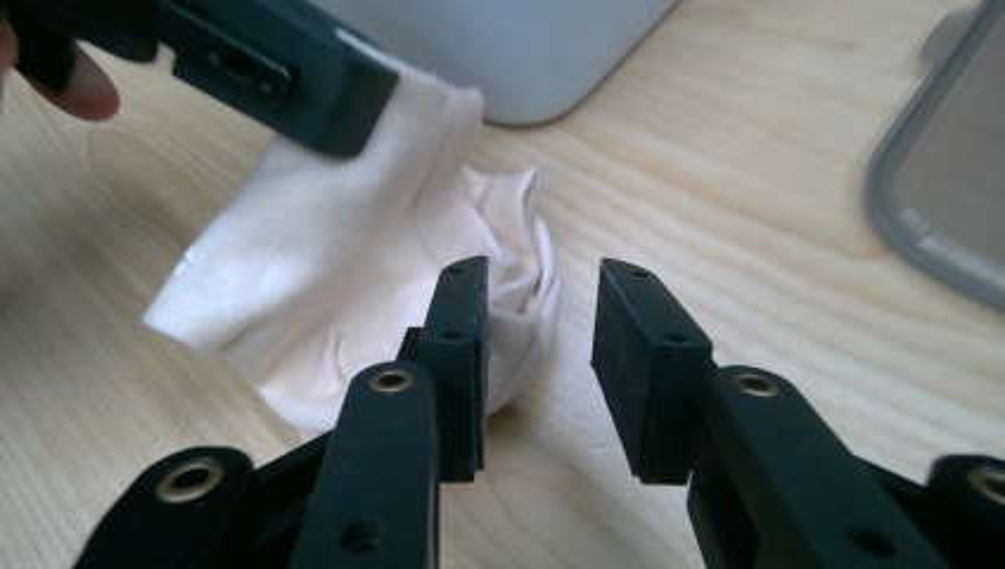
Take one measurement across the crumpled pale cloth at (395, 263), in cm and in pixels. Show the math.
Real size ≈ 7.3 cm
Edges: (284, 420), (466, 165)
Size in the image = sqrt((466 - 284)^2 + (420 - 165)^2) = 313 px
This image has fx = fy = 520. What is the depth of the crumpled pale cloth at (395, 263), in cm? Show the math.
Distance from the camera = focal length * real size / size in the image = 520 * 7.3 / 313 = 12.1 cm
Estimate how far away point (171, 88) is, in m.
0.231
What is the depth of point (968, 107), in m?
0.182
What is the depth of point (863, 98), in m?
0.192
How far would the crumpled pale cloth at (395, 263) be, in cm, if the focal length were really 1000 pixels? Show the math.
Distance from the camera = focal length * real size / size in the image = 1000 * 7.3 / 313 = 23.3 cm
